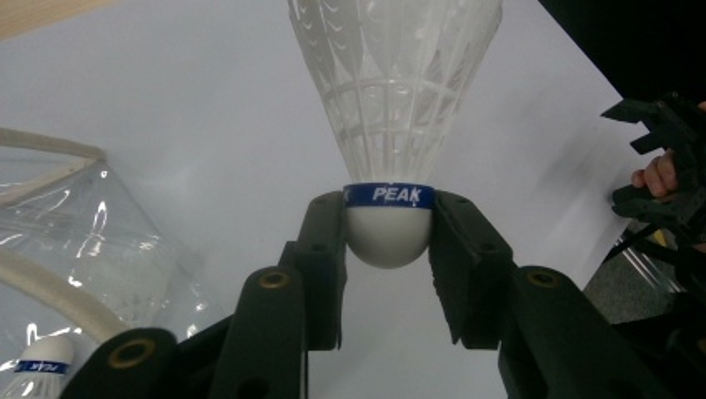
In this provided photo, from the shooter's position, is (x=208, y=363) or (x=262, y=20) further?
(x=262, y=20)

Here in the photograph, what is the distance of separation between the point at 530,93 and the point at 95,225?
0.467 meters

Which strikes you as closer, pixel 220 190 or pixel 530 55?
pixel 220 190

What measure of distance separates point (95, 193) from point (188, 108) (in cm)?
9.9

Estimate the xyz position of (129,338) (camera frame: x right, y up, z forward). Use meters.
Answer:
(-0.037, -0.023, 0.059)

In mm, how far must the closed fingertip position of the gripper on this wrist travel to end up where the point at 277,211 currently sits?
211

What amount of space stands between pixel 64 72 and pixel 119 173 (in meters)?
0.095

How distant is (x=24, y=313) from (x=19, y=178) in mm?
95

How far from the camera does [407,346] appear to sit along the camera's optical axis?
1.034 feet

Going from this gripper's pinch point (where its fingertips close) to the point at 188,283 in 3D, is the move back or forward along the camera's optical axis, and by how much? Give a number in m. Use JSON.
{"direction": "forward", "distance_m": 0.163}

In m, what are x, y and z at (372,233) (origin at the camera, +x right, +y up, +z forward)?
(0.005, -0.009, 0.095)

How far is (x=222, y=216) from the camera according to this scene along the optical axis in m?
0.296

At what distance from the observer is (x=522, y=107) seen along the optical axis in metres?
0.429

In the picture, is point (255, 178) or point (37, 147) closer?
point (37, 147)

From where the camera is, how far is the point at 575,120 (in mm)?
450

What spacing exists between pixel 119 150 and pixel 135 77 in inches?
2.63

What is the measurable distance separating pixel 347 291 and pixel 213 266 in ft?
0.365

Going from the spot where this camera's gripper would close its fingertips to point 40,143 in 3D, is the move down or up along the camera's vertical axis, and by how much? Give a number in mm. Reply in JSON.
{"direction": "up", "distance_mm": 41}

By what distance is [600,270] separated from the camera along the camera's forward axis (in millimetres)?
1291

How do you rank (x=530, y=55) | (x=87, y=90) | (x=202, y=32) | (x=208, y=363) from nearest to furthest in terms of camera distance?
(x=208, y=363)
(x=87, y=90)
(x=202, y=32)
(x=530, y=55)

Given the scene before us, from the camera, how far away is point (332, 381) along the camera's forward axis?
28.9 cm

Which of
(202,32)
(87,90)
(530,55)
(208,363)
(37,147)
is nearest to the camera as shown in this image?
(208,363)

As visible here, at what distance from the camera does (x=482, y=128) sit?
0.403 m

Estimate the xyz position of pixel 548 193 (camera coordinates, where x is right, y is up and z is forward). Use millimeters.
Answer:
(221, 7, 408)

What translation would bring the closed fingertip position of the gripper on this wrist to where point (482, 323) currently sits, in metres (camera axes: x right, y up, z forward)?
(0.018, -0.020, -0.035)

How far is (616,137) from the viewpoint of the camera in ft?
1.524

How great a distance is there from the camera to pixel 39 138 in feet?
0.707
